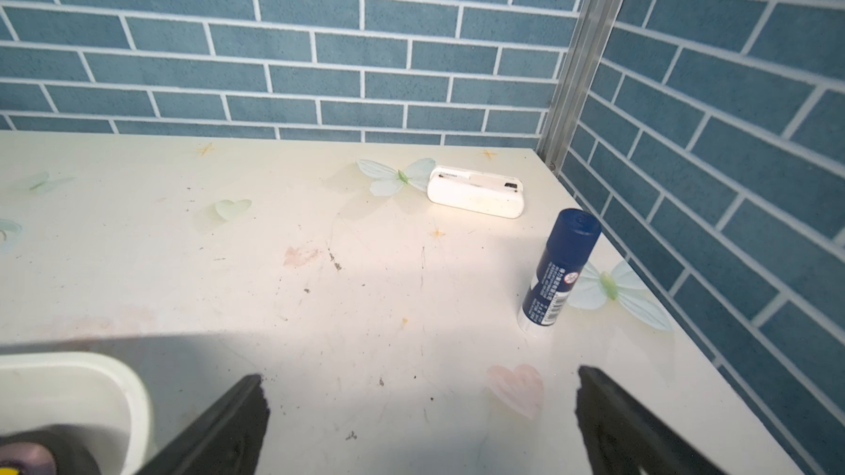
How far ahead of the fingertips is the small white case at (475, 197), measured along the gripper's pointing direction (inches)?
roughly 9.6 inches
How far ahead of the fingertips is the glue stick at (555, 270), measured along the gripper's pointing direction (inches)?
roughly 4.0 inches
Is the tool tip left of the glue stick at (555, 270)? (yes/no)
yes
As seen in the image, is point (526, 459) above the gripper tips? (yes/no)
no
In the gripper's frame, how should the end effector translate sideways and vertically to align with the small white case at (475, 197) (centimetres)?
right 6.8 centimetres, then down 6.4 centimetres
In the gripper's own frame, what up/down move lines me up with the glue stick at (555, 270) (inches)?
down 1.7 inches
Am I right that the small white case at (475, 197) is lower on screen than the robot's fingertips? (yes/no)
no
